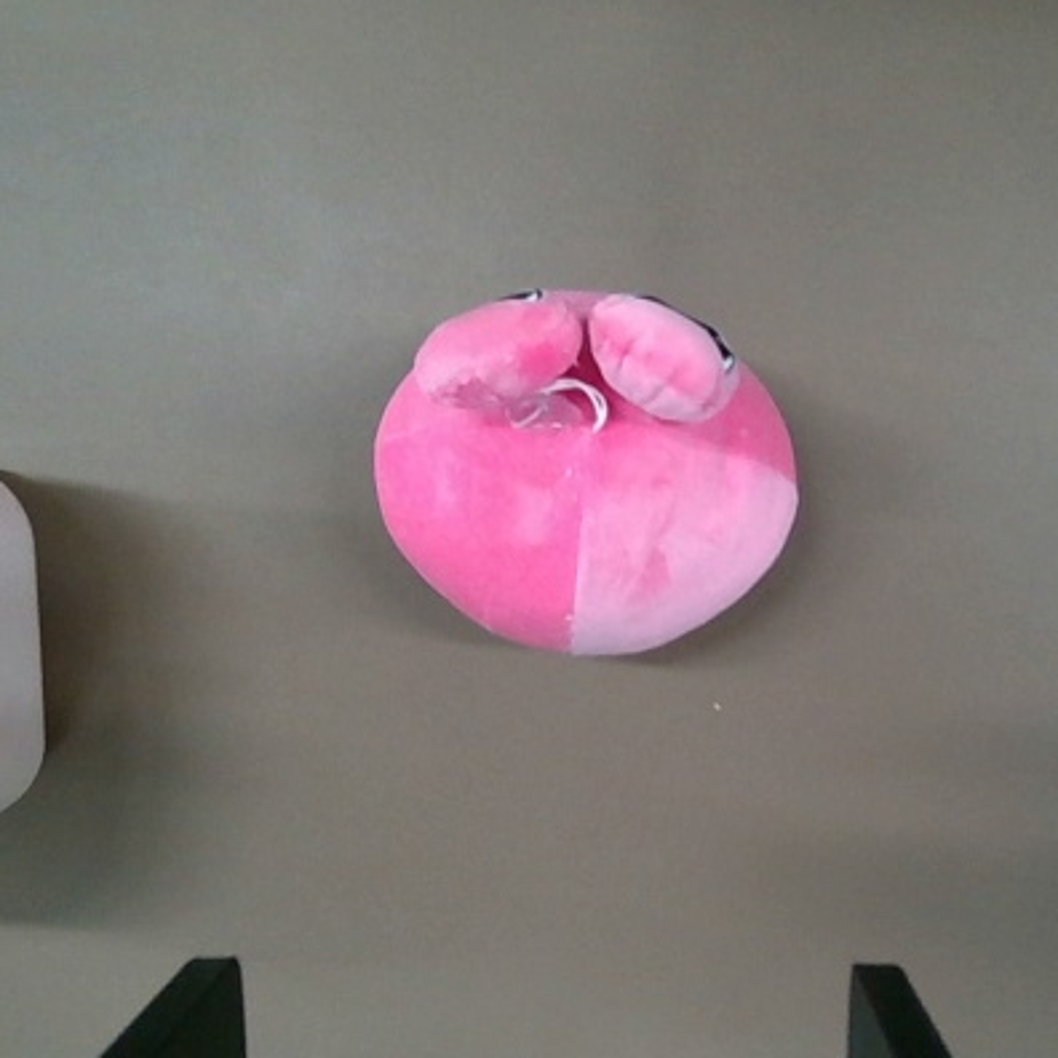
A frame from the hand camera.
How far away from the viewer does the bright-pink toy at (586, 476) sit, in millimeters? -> 394 millimeters
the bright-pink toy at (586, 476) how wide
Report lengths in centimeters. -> 18.2 centimeters
